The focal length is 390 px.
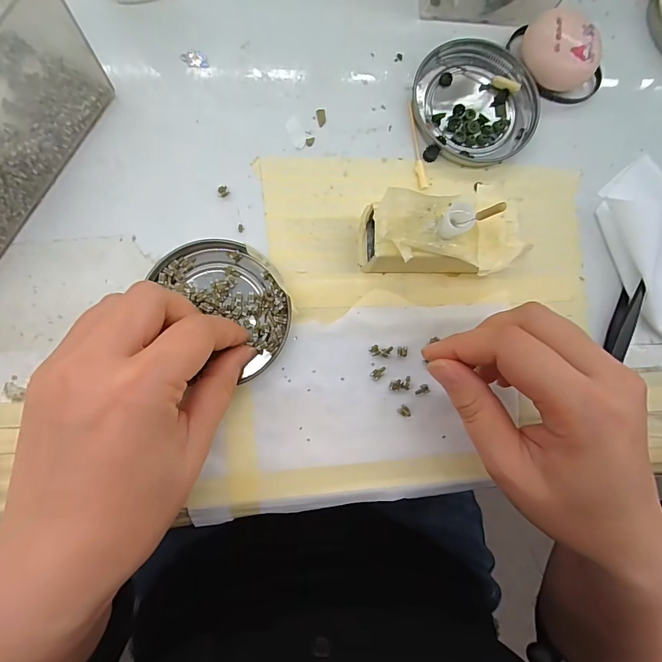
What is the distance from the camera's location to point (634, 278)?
23.7cm

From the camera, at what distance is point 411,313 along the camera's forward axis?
232 millimetres

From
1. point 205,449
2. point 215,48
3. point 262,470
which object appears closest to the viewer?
point 205,449

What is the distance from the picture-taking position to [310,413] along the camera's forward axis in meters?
0.220

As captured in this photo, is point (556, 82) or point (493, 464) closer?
point (493, 464)

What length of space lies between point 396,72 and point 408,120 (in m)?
0.033

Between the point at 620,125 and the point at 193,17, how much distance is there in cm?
28.4

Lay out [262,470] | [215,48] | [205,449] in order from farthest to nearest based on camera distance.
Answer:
[215,48], [262,470], [205,449]

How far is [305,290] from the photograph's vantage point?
22.9cm

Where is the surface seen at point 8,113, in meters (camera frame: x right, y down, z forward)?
(-0.178, -0.120, 0.217)

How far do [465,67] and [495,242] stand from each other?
0.430 feet

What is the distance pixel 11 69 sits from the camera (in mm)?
221

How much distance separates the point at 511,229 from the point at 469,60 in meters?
0.128

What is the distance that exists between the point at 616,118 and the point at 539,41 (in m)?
0.077

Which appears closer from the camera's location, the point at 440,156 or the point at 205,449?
the point at 205,449

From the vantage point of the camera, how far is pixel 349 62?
0.810 ft

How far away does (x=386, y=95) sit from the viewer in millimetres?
246

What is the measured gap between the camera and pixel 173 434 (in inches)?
5.87

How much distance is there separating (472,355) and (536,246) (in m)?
0.114

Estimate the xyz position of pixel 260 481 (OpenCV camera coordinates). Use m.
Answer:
(-0.039, 0.082, 0.214)

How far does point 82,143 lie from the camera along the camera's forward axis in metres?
0.223

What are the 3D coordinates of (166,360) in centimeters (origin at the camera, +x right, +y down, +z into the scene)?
(-6.1, 1.1, 14.7)
